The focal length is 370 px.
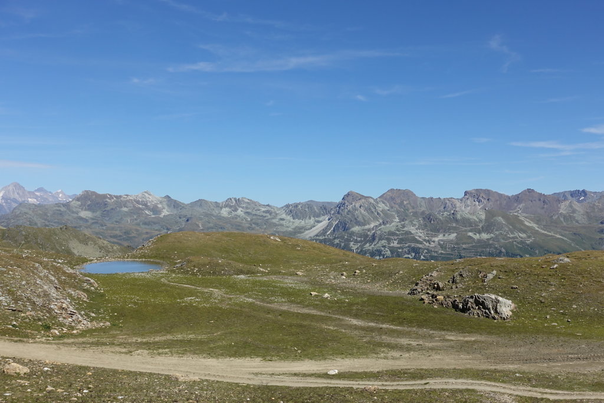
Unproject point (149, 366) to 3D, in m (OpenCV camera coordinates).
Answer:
(-14.31, 15.50, 34.72)

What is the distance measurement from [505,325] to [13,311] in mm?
66847

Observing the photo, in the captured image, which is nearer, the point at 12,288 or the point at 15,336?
the point at 15,336

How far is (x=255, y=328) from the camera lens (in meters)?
52.4

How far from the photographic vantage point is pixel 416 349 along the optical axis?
4672cm

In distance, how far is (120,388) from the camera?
2686 cm

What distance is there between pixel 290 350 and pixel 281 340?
12.3 ft

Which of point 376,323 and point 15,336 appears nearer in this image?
point 15,336

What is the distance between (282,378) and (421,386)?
489 inches

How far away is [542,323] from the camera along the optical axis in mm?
57500

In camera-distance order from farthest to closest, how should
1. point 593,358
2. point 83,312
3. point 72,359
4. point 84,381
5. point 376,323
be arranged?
point 376,323 → point 83,312 → point 593,358 → point 72,359 → point 84,381

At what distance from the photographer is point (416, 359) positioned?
4247 centimetres

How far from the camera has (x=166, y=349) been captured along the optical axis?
135 ft

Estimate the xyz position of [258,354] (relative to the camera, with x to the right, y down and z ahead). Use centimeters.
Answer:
(-488, 1727, 4166)

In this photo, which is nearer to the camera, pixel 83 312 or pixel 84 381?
pixel 84 381

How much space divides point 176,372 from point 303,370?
12197 millimetres

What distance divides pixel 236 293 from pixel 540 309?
56.0 m

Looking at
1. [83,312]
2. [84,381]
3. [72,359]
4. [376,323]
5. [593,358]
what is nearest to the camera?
[84,381]

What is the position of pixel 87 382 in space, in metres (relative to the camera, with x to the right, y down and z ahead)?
(-15.94, 13.42, 27.52)

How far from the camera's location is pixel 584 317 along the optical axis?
57.5 meters

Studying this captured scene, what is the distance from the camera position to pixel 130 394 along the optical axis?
84.3 feet

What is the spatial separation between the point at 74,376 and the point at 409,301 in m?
59.5

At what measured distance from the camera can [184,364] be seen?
120 feet
